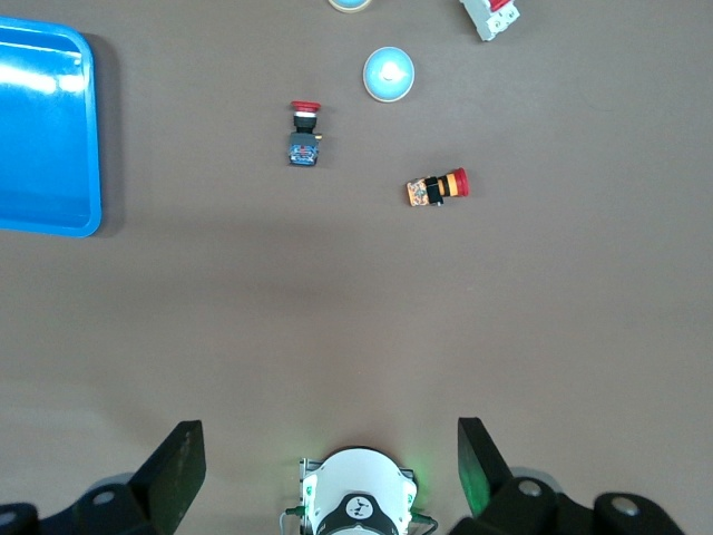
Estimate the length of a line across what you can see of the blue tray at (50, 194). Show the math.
True size ≈ 26.0 cm
Edge pixels: (50, 23), (50, 233)
Size in the image = 233 - 23 = 210 px
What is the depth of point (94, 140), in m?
0.55
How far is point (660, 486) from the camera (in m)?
0.71
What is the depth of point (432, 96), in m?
0.55
